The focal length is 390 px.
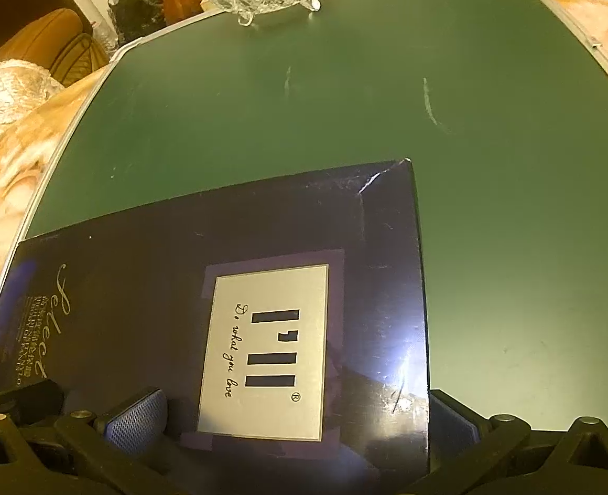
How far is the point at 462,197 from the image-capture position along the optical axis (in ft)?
0.652

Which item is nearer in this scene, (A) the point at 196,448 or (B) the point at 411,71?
(A) the point at 196,448

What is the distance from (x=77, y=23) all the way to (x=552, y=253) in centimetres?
157.7

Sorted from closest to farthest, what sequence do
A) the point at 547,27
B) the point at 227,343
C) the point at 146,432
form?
the point at 146,432 < the point at 227,343 < the point at 547,27

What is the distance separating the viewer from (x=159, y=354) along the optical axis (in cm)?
13.6

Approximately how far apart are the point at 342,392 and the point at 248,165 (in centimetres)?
18.2

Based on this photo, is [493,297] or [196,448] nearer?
[196,448]

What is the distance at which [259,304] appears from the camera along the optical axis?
133 mm

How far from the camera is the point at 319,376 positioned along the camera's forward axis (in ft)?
0.382

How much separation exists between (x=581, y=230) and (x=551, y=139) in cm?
6.8

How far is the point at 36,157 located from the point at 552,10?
0.636 m

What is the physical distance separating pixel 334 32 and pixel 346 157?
0.567 feet

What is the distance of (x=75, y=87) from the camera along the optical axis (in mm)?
526

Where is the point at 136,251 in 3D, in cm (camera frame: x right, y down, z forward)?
(-7.4, 0.0, 16.3)

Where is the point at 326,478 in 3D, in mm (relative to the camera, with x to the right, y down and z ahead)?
(7, 67, 101)

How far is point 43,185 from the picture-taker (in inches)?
13.86

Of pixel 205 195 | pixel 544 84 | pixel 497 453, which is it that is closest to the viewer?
pixel 497 453

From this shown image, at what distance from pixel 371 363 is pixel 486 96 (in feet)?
0.699

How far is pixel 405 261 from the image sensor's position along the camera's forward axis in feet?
0.415

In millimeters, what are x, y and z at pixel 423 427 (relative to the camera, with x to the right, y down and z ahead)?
(35, 51, 101)

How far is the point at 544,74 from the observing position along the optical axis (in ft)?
0.765

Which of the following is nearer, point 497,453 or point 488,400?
point 497,453

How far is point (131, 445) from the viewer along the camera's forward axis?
0.094m
